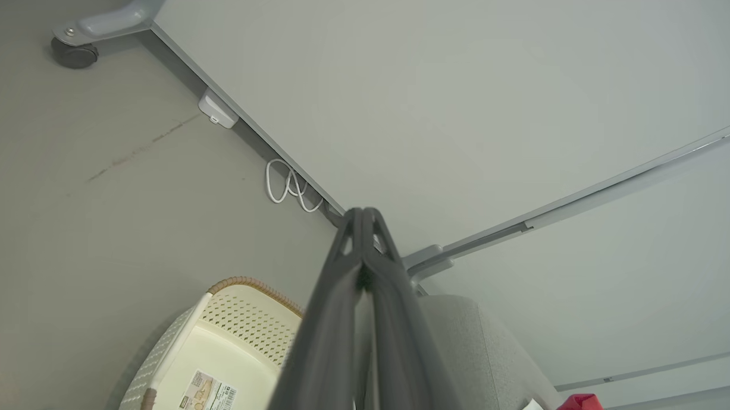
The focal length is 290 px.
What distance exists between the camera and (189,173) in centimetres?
60.6

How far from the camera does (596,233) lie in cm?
81.5

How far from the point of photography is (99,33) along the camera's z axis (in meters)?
0.497

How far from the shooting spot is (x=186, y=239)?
0.545 meters

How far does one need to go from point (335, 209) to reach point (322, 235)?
0.117m

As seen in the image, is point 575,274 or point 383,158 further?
point 575,274

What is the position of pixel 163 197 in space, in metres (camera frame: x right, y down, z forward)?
(-0.377, -0.014, 0.542)

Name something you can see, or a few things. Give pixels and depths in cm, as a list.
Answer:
- basket (240, 315): 48.8 cm

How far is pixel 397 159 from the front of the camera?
0.747 meters

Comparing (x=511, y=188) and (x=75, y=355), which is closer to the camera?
(x=75, y=355)

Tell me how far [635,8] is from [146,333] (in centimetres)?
100.9

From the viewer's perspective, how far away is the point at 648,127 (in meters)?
0.617

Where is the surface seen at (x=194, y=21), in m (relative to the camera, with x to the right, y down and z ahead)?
(-0.361, -0.391, 0.593)

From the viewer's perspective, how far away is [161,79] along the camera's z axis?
650 millimetres

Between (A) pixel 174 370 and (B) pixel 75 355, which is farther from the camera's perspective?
(A) pixel 174 370

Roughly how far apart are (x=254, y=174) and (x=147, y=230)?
30.1 centimetres

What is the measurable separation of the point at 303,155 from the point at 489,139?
18.57 inches

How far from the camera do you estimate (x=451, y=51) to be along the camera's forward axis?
576mm
